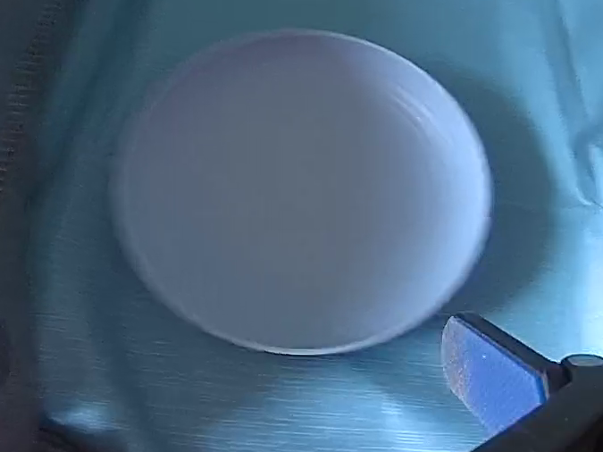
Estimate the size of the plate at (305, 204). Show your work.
Physical size ≈ 20.0 cm
Opposite edges: (109, 192), (492, 192)
Apparent size = 492 - 109 = 383 px
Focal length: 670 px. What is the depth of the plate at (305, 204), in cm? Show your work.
Depth = focal length * physical size / apparent size = 670 * 20.0 / 383 = 35.0 cm
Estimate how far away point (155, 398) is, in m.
0.303
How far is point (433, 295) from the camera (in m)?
0.308
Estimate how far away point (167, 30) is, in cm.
42.3
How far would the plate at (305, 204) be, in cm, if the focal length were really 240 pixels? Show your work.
Depth = focal length * physical size / apparent size = 240 * 20.0 / 383 = 12.5 cm
